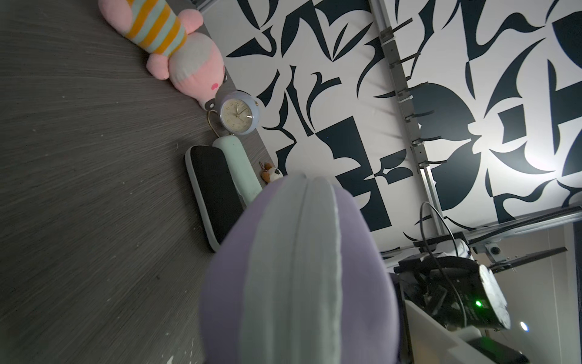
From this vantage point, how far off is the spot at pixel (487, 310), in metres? about 0.192 m
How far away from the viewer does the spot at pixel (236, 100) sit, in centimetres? about 43.2 cm
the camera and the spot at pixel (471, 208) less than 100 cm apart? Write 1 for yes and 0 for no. 1
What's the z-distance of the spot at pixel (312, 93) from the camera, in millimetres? about 661 mm
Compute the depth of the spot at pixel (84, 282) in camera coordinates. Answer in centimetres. about 19.0 cm
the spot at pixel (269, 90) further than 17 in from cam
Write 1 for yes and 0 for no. 1
